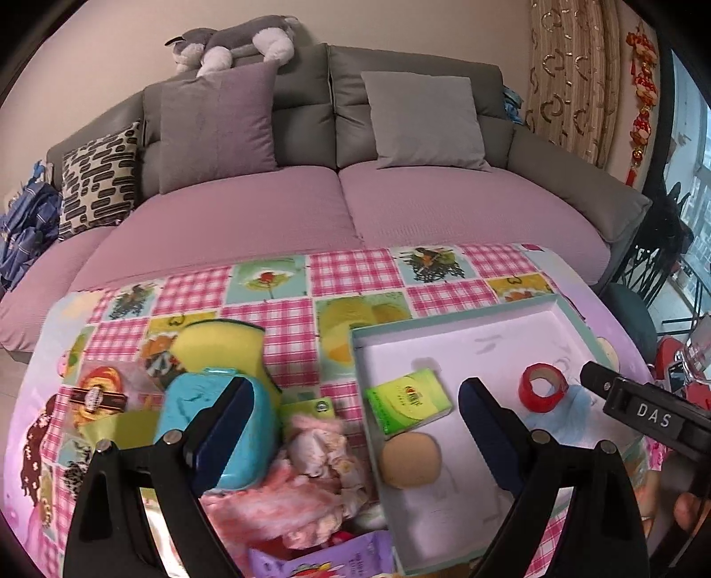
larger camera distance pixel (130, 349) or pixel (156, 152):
Pixel (156, 152)
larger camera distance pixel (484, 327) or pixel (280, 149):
Pixel (280, 149)
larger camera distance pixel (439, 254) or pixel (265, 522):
Pixel (439, 254)
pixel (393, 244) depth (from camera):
48 centimetres
